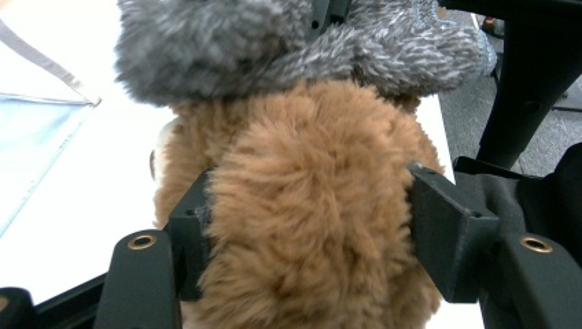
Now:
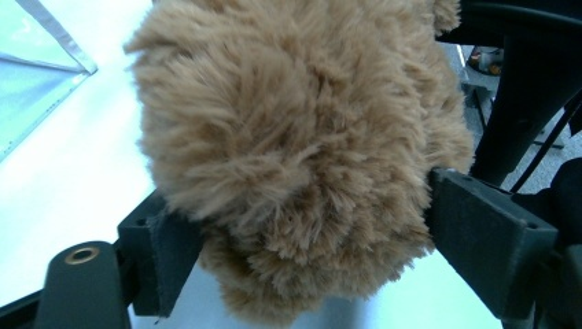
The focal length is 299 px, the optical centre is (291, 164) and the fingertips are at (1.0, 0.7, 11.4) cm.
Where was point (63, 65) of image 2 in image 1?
[70, 100]
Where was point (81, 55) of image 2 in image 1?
[84, 89]
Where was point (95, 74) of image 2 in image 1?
[99, 105]
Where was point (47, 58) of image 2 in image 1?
[55, 96]
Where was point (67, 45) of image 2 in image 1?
[71, 83]
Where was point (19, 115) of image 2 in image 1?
[39, 152]
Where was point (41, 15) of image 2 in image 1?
[44, 62]
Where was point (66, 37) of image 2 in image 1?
[69, 76]
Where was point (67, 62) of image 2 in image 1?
[74, 97]
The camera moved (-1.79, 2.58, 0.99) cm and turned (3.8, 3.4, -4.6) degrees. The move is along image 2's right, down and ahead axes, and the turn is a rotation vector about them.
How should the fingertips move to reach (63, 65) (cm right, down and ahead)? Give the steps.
Same point in image 1: (70, 100)
Lens distortion: small
With the camera's turn undone = (70, 100) rotated by (-3.8, -3.4, 4.6) degrees = (50, 99)
Shift in y = 99 - 65 = 34 px
Pixels from centre = 99 - 164 = -65 px
Depth = (focal length · move down - pixels from centre · move ahead) / shift = (299 · 2.58 - (-65) · 0.99) / 34 = (771.42 - (-64.35)) / 34 = 835.77 / 34 = 24.6 cm
Right of the camera ≈ -18.9 cm
Down from the camera ≈ -8.3 cm
Offset = (right, down, depth) - fingertips = (-18.9, -8.3, 24.6) - (1.0, 0.7, 11.4) = (-19.9, -9.0, 13.2) cm
Between the fingers? no
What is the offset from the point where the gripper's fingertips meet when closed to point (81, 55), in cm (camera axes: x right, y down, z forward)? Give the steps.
Same point in image 1: (84, 89)
Lens distortion: small
With the camera's turn undone = (84, 89) rotated by (-3.8, -3.4, 4.6) degrees = (67, 90)
Shift in y = 90 - 55 = 35 px
Pixels from centre = 90 - 164 = -74 px
Depth = (focal length · move down - pixels from centre · move ahead) / shift = (299 · 2.58 - (-74) · 0.99) / 35 = (771.42 - (-73.26)) / 35 = 844.68 / 35 = 24.1 cm
Right of the camera ≈ -17.1 cm
Down from the camera ≈ -8.9 cm
Offset = (right, down, depth) - fingertips = (-17.1, -8.9, 24.1) - (1.0, 0.7, 11.4) = (-18.1, -9.6, 12.7) cm
Between the fingers? no
